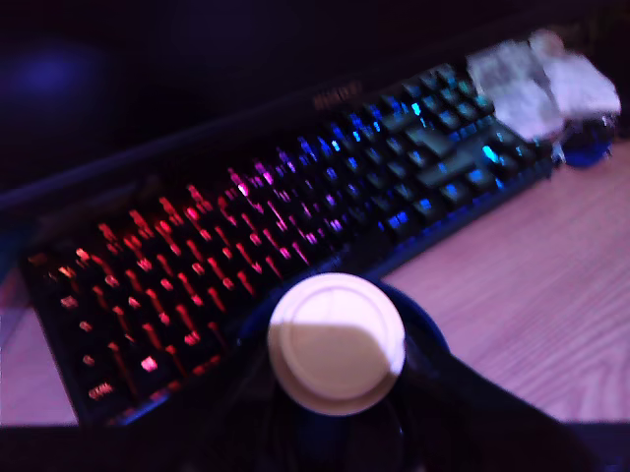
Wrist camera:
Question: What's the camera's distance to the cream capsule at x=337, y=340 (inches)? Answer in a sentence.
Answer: The cream capsule at x=337, y=340 has a depth from the camera of 4.5in.

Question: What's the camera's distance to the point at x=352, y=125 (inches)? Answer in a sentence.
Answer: The point at x=352, y=125 has a depth from the camera of 13.1in.

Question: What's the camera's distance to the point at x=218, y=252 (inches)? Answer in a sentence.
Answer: The point at x=218, y=252 has a depth from the camera of 10.4in.

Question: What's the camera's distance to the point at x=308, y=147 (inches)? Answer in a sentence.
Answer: The point at x=308, y=147 has a depth from the camera of 12.5in.

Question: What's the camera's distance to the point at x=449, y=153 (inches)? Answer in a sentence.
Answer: The point at x=449, y=153 has a depth from the camera of 12.6in.

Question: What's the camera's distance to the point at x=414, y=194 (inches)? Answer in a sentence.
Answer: The point at x=414, y=194 has a depth from the camera of 11.6in.

